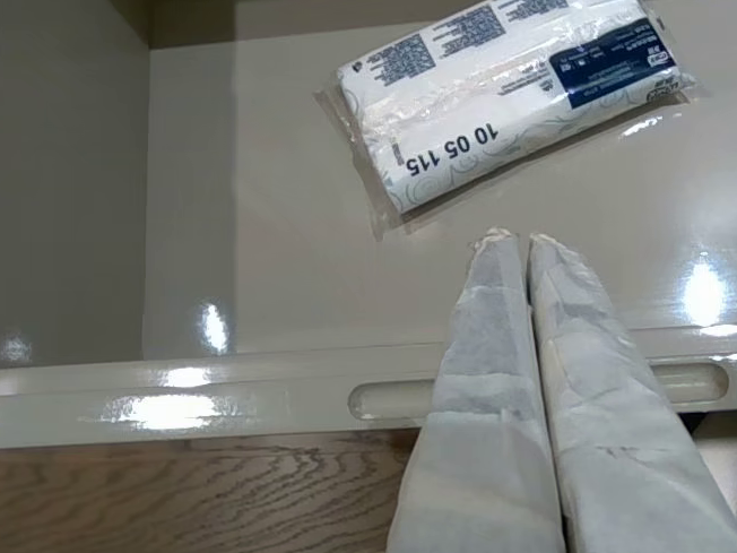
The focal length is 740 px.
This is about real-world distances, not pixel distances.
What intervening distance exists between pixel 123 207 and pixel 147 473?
19.56 inches

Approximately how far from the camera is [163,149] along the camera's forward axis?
1.715 feet

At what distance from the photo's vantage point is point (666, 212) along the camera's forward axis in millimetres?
444

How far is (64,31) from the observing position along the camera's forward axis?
0.443m

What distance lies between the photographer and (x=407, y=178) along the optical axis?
0.443 m

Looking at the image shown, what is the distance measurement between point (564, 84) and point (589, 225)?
0.088 m

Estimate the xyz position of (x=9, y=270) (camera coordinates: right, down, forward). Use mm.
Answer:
(-174, -2, 385)

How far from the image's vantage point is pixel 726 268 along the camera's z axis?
1.408 ft

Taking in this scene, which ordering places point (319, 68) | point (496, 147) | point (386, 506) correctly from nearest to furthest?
point (496, 147) → point (319, 68) → point (386, 506)

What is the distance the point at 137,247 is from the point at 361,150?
158 mm

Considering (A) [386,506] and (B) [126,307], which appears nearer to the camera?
(B) [126,307]

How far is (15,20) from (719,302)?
41.8cm

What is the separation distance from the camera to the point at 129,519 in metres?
0.882

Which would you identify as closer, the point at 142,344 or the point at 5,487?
the point at 142,344

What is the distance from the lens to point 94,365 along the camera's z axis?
0.335m

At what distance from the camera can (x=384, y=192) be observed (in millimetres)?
451

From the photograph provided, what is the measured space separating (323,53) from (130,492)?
0.602 metres

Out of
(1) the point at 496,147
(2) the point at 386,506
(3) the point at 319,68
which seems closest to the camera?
(1) the point at 496,147

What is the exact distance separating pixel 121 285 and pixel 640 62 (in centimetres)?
34.6

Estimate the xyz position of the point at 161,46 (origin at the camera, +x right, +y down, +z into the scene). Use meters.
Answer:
(-0.142, -0.160, 0.540)

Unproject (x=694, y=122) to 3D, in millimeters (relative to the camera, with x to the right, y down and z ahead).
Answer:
(209, -99, 452)

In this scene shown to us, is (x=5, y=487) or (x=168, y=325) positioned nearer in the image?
(x=168, y=325)

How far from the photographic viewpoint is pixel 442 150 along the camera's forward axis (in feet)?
1.445
